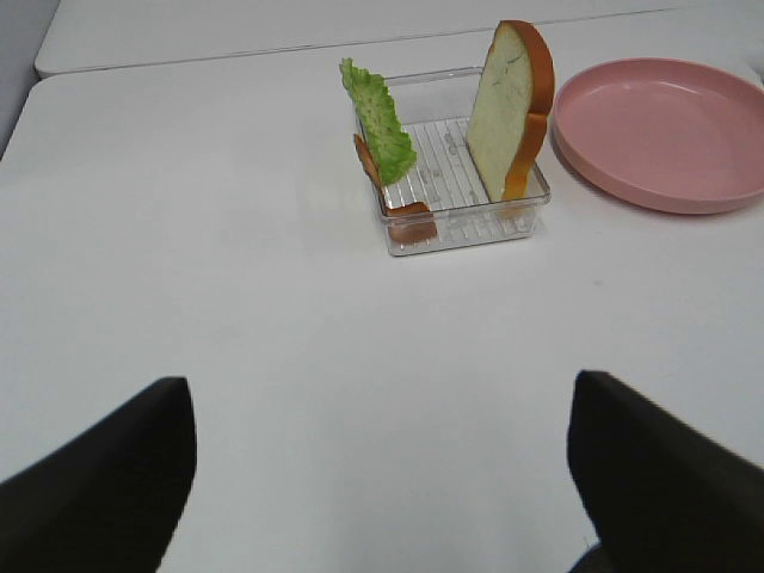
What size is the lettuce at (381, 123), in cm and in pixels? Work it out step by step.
Real size ≈ 10.0 cm
Edge pixels: (360, 69), (402, 177)
Size in pixels = √((402 - 360)² + (177 - 69)²) = 116 px
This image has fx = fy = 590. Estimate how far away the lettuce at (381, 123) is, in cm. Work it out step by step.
Distance from the camera = focal length · real size / size in pixels = 590 · 10.0 / 116 = 50.9 cm
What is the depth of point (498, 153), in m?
0.489
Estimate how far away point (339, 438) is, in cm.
37.8
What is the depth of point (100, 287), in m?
0.467
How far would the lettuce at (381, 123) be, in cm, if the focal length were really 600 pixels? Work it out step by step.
Distance from the camera = focal length · real size / size in pixels = 600 · 10.0 / 116 = 51.7 cm
